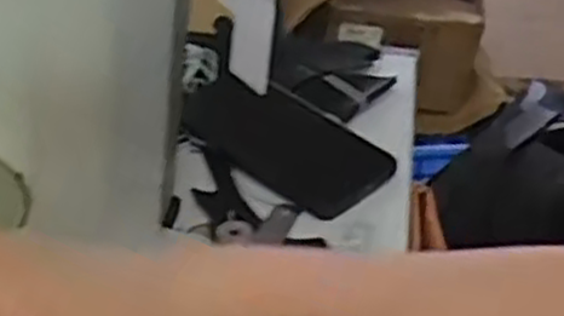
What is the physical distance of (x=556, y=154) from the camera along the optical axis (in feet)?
2.386

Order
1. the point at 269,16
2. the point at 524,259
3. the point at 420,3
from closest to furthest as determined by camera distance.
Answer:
the point at 524,259
the point at 269,16
the point at 420,3

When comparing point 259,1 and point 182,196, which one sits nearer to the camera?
point 259,1

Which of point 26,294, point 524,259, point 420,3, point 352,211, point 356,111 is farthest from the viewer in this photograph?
point 420,3

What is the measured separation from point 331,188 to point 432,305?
312 millimetres

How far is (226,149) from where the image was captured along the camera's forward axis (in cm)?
63.5

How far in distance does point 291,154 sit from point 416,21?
1163 mm

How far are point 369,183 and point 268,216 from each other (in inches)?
2.92

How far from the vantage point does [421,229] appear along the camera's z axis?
603 mm

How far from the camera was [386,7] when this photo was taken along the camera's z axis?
5.672ft

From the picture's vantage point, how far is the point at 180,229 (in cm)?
59.2

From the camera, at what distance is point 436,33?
175.4 cm

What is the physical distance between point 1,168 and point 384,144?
33.7 cm

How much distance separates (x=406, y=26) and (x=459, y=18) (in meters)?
0.102

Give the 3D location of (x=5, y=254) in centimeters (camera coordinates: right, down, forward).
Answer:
(-6.7, 2.3, 22.0)

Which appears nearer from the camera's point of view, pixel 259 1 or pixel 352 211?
pixel 259 1

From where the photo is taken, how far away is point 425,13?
1731mm

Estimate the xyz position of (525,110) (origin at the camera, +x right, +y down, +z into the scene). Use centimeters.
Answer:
(21.8, -4.2, 81.5)

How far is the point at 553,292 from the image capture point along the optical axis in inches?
12.80

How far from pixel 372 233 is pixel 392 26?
1.205 m

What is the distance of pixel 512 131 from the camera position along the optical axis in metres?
0.795

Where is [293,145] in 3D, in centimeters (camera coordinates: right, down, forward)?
(0.8, -0.9, 63.9)

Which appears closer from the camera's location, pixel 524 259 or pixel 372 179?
pixel 524 259
